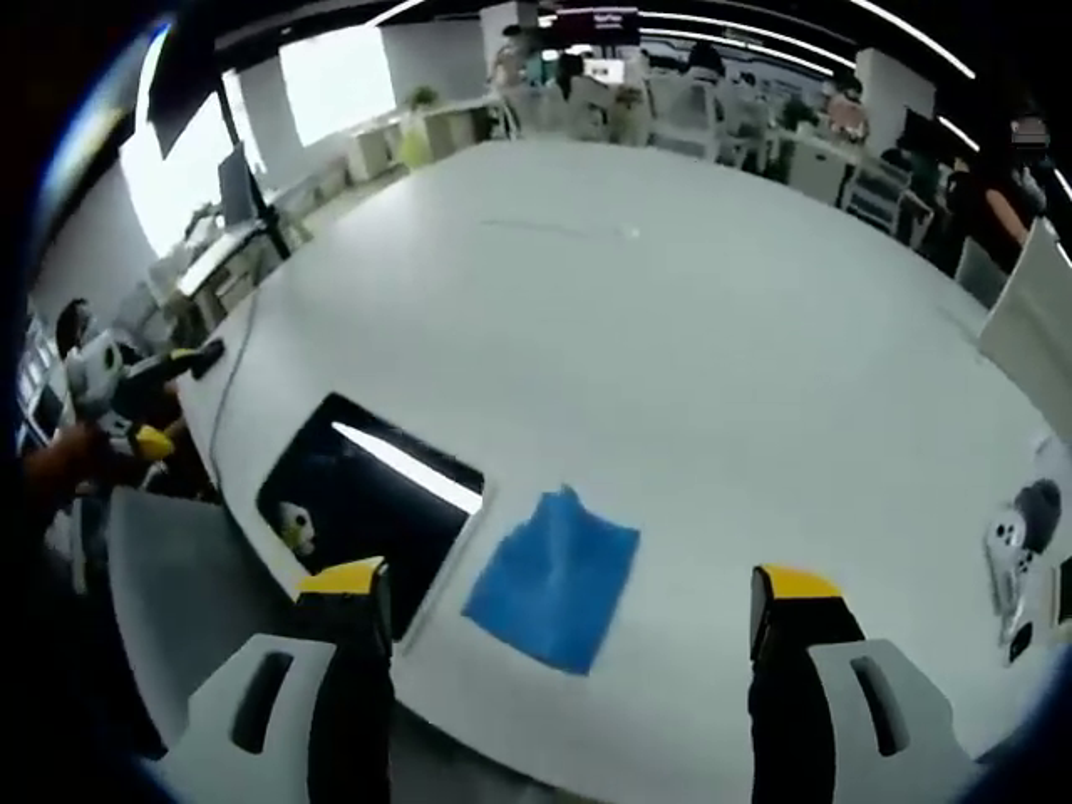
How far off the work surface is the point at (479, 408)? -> 0.0 centimeters
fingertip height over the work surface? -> 11.6 centimeters
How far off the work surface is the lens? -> 25.3 centimeters
